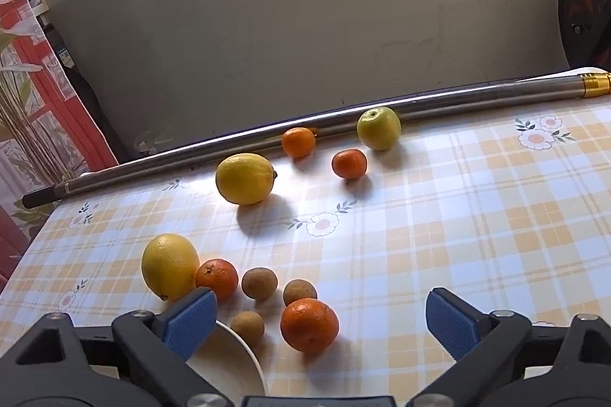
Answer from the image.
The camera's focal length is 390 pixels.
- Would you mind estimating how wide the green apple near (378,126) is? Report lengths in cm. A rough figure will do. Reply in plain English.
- The real-world width of the green apple near (378,126) is close to 5 cm.
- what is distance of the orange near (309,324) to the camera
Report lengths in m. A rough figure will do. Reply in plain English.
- The orange near (309,324) has a depth from the camera of 0.24 m.
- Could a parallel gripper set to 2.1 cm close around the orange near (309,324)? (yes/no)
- no
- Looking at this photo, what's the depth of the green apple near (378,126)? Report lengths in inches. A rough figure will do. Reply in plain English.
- The green apple near (378,126) lies at roughly 16 in from the camera.
